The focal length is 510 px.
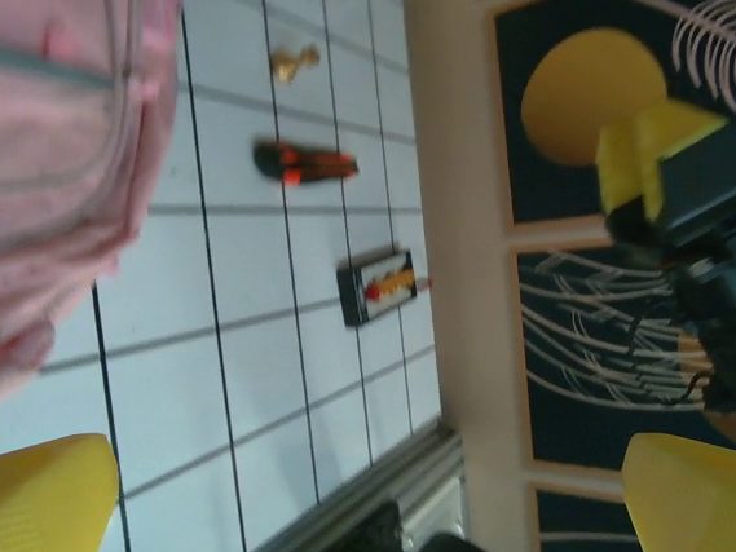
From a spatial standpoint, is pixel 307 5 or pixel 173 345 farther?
pixel 307 5

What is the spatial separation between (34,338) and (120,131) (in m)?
0.119

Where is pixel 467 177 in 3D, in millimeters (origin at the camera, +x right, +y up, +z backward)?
(151, 150, -779)

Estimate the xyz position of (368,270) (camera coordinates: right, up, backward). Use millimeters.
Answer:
(0, 6, -595)

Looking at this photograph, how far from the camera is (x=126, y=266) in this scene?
1.187ft

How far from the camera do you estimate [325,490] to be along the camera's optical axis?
532mm

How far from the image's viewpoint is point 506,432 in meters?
0.781

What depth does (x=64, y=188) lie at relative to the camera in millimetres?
256

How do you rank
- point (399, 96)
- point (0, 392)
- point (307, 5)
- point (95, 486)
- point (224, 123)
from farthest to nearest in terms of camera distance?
point (399, 96) → point (307, 5) → point (224, 123) → point (0, 392) → point (95, 486)

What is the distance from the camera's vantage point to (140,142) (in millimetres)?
304

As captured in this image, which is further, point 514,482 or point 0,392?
point 514,482

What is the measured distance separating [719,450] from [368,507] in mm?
556

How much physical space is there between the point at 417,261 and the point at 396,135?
0.178m

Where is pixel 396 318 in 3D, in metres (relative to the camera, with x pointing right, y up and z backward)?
(0.037, -0.056, -0.672)

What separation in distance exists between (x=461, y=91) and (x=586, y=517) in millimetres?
649

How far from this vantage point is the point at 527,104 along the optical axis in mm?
729

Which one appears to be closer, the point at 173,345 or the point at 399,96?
the point at 173,345

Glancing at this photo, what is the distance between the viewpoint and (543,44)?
27.97 inches

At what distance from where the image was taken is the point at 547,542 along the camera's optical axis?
76.2cm

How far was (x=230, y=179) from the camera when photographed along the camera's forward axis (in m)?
0.449

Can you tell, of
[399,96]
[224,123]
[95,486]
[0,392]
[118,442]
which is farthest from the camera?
[399,96]

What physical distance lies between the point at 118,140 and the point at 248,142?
0.645 feet

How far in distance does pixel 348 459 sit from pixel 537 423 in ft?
1.084
